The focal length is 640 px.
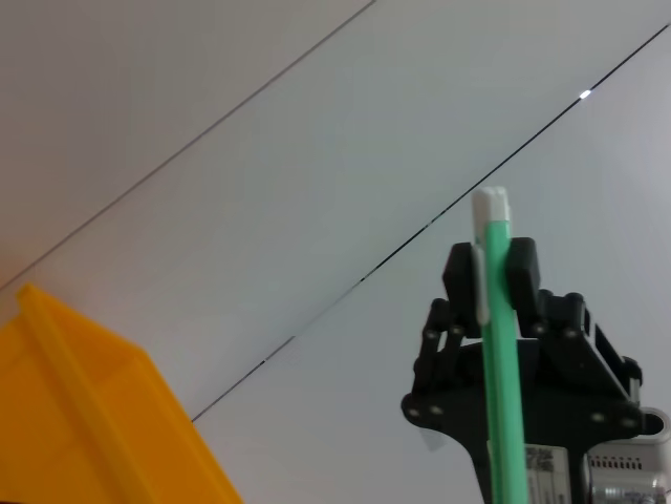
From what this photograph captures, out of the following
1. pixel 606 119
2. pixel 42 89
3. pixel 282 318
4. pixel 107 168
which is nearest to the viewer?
pixel 42 89

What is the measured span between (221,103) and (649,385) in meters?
0.58

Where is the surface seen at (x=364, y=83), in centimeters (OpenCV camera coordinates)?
(2.9, -13.9, 52.0)

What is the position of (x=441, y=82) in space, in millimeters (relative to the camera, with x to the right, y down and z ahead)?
(106, -160, 597)

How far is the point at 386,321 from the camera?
2.620 feet

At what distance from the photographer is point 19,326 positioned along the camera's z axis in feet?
1.20

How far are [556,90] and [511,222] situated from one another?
168 millimetres

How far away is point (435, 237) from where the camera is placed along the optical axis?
829 mm

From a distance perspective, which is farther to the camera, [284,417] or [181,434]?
[284,417]

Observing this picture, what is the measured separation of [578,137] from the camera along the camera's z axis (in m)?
0.85

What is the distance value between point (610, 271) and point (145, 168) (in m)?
0.58

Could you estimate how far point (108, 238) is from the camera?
0.46 m

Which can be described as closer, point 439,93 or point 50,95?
point 50,95

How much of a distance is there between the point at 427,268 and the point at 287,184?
31.8cm

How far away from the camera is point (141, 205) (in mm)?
454

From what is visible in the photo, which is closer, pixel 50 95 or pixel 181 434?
pixel 50 95

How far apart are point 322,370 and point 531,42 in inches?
17.25

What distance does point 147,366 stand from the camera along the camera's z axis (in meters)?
0.49

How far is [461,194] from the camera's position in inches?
33.02

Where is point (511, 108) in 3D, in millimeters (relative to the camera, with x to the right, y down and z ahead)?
(210, -168, 740)

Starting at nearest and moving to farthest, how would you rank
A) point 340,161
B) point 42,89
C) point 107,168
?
point 42,89
point 107,168
point 340,161

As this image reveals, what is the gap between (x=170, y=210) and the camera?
1.568 ft

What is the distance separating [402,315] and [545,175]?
0.26m
